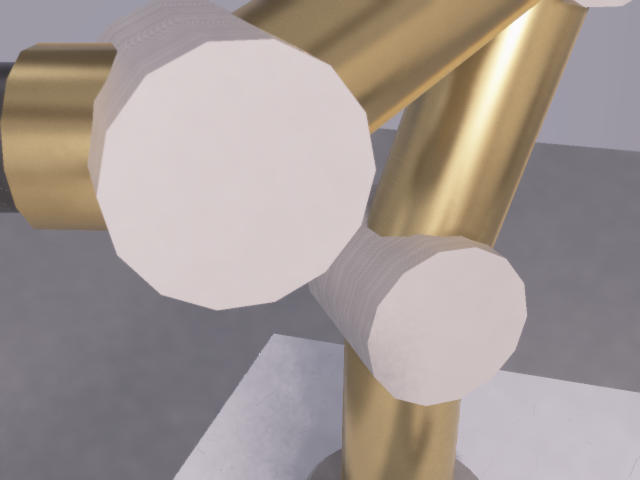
**Along the viewing direction, how far away is the spot at pixel (360, 462), in centimetres? Roughly is fine. Write numbers in words.**
fifty-two centimetres

**the spot at pixel (42, 407) further than 300 centimetres from cam
True or false?**
false

**Is the spot at pixel (180, 307) more than 490 centimetres from where the picture was taken? True or false?**
false

